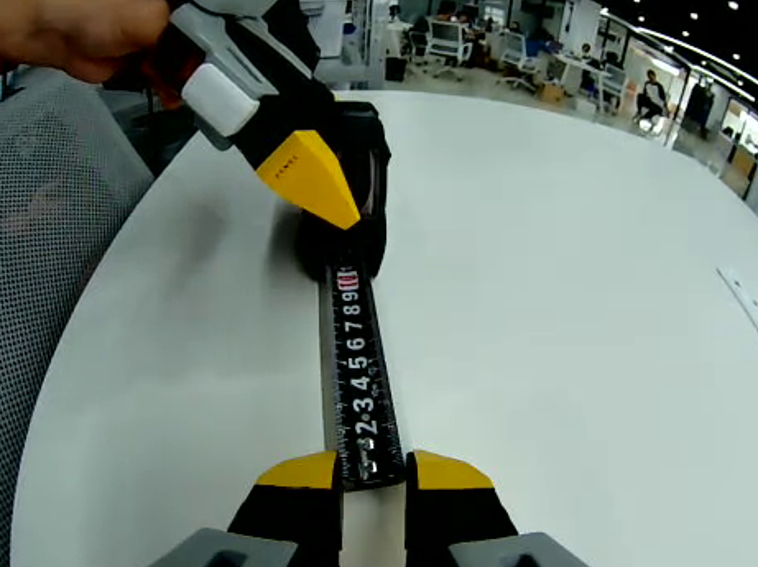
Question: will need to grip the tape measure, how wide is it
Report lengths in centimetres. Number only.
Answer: 2.2

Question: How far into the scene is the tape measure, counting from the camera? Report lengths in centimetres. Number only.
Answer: 12.3

